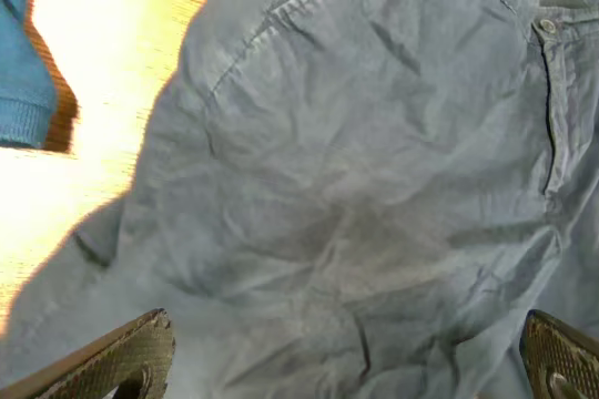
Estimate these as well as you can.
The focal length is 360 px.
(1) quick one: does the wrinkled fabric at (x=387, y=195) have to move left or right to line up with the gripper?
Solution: left
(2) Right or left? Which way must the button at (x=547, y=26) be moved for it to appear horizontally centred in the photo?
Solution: left
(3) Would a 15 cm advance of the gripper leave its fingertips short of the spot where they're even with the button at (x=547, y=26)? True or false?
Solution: true
